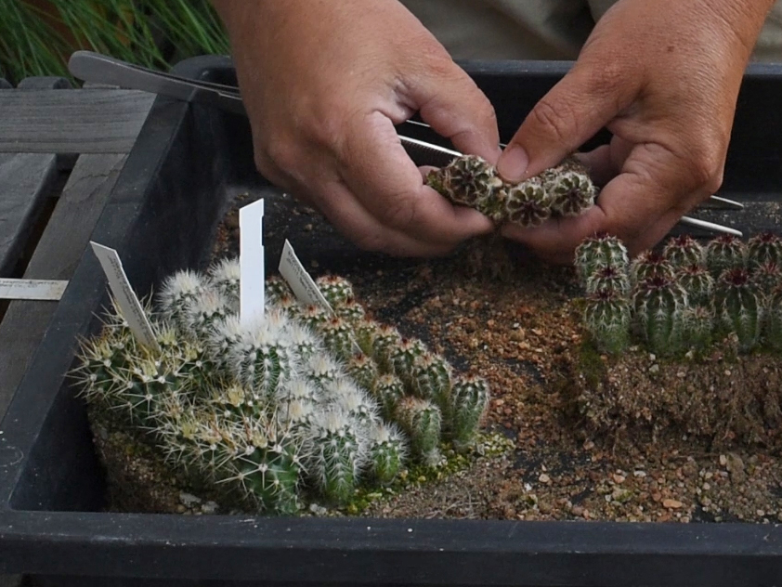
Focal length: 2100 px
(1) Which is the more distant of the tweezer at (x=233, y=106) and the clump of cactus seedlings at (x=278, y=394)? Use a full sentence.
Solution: Between the tweezer at (x=233, y=106) and the clump of cactus seedlings at (x=278, y=394), the greater distance from the camera belongs to the tweezer.
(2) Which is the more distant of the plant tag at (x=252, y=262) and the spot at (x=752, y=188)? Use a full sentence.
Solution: Between the plant tag at (x=252, y=262) and the spot at (x=752, y=188), the greater distance from the camera belongs to the spot at (x=752, y=188).
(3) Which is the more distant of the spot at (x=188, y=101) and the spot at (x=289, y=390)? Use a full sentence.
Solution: Between the spot at (x=188, y=101) and the spot at (x=289, y=390), the greater distance from the camera belongs to the spot at (x=188, y=101).
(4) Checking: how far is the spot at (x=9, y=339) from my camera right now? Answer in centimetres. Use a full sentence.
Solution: The spot at (x=9, y=339) is at a depth of 78.4 cm.
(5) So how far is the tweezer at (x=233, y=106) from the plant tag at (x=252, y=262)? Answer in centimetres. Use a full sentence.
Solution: A straight line from the tweezer at (x=233, y=106) to the plant tag at (x=252, y=262) would be 16.0 cm long.
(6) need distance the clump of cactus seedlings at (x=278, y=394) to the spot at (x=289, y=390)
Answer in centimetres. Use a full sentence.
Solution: The distance from the clump of cactus seedlings at (x=278, y=394) to the spot at (x=289, y=390) is 0.4 cm.
